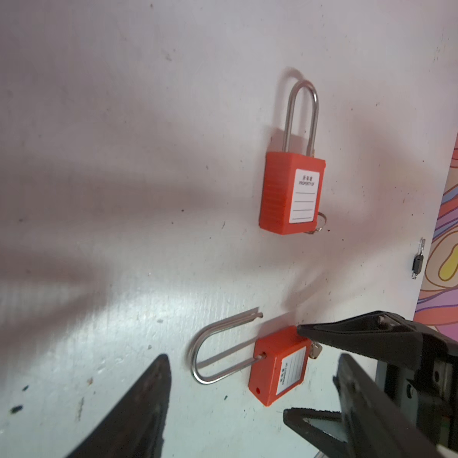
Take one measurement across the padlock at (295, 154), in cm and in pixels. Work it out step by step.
Real span ≈ 9.4 cm
Edge pixels: (288, 234), (302, 80)
Apparent span = √((302 − 288)² + (234 − 80)²) = 155 px
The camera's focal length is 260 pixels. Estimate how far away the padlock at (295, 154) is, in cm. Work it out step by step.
Distance from the camera = focal length × real span ÷ apparent span = 260 × 9.4 ÷ 155 = 15.8 cm
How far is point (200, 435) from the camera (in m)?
0.17
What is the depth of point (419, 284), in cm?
61.4
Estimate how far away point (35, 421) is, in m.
0.10
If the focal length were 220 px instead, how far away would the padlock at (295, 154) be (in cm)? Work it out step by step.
Distance from the camera = focal length × real span ÷ apparent span = 220 × 9.4 ÷ 155 = 13.3 cm
